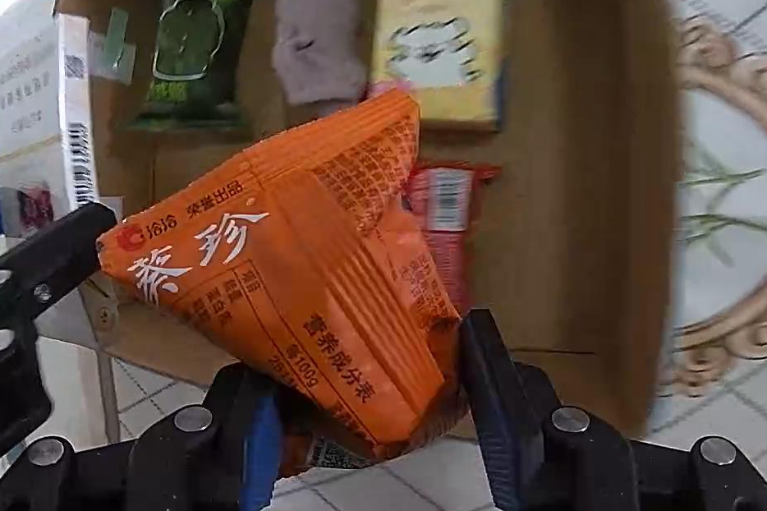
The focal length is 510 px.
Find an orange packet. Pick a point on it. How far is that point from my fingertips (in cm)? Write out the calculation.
Where the fingertips would meet: pixel (383, 332), depth ~ 12.9 cm
Orange packet: pixel (290, 255), depth ~ 8.7 cm
Ahead = object depth - fingertip depth = 8.7 - 12.9 = -4.2 cm
Right of the fingertips ~ -1.7 cm
Down from the fingertips ~ -2.5 cm
Distance = sqrt(ahead**2 + right**2 + down**2) = sqrt((-4.2)**2 + (-1.7)**2 + (-2.5)**2) = 5.2 cm
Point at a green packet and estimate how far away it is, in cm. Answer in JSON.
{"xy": [203, 3], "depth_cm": 29.3}
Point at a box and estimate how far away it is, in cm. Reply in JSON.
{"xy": [577, 225], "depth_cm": 24.9}
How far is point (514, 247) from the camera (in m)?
0.26
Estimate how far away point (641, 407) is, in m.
0.15
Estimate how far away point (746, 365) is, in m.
0.22
